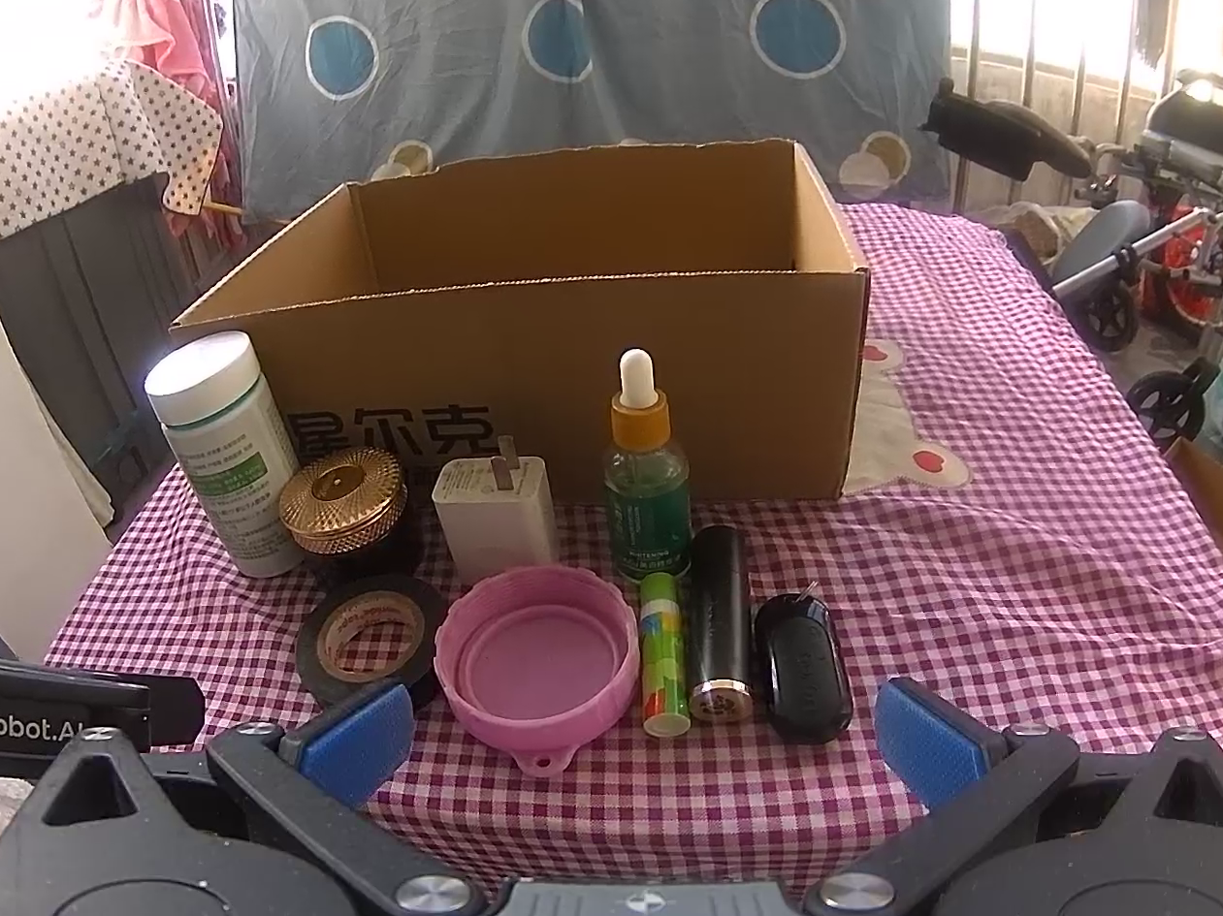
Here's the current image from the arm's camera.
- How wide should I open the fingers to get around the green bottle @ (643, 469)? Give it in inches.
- It measures about 1.1 inches.
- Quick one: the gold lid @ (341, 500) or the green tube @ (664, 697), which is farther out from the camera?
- The gold lid is the farther one.
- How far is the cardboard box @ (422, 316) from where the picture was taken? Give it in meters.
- Depth: 0.263 meters.
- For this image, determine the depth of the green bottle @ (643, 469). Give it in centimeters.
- 25.2 centimeters from the camera.
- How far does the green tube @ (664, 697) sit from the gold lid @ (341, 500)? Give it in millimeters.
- Around 149 millimeters, point to point.
